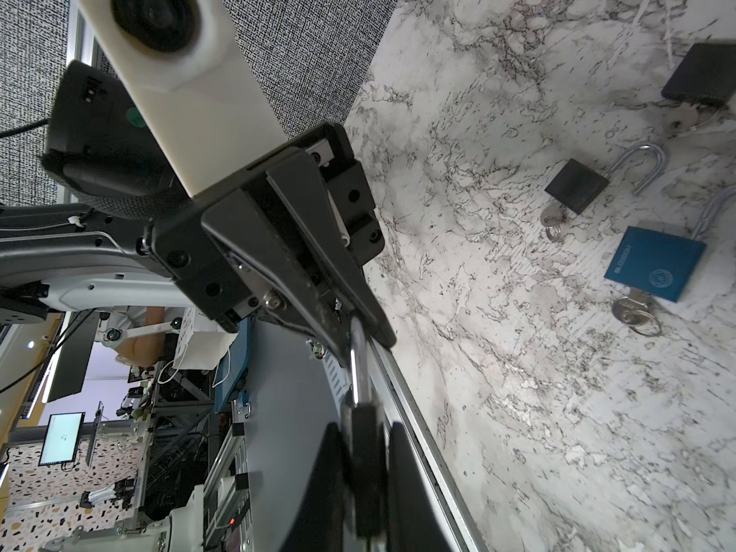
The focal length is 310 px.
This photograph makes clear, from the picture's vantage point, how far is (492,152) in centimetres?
30.2

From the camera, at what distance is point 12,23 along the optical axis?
1.373 ft

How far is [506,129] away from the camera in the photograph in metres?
0.294

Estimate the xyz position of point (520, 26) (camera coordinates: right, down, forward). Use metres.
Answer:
(0.153, -0.233, 0.297)

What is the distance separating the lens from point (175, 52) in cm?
9.0

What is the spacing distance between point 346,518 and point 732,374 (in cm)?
21.4

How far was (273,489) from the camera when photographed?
57.3 centimetres

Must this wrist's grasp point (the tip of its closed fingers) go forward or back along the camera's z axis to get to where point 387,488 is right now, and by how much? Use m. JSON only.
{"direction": "back", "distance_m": 0.022}

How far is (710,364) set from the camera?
168 mm

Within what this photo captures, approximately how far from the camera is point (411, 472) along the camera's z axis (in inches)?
2.89

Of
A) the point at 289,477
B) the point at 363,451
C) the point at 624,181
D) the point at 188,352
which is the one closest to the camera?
the point at 363,451

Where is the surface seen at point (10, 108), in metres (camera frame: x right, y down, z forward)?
(-0.549, -0.242, 0.472)

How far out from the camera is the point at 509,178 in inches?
11.12

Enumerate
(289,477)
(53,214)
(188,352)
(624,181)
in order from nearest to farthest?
1. (624,181)
2. (53,214)
3. (289,477)
4. (188,352)

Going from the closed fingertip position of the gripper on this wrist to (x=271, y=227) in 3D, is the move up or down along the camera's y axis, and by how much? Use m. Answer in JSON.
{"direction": "up", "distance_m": 0.064}

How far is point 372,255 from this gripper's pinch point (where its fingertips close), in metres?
0.097

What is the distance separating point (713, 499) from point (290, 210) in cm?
25.0

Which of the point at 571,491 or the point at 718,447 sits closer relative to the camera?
the point at 718,447

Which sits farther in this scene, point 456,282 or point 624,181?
point 456,282

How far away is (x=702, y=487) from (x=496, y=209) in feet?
0.699

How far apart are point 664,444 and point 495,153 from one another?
24.2 centimetres

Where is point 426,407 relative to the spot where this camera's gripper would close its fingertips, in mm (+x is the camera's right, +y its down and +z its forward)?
(60, 79, 225)

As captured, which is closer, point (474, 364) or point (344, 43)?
point (474, 364)

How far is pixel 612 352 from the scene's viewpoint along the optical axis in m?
0.203

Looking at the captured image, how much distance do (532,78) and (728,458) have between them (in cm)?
28.8

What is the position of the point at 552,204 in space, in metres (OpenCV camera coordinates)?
(0.150, -0.055, 0.247)

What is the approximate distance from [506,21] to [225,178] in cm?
34.6
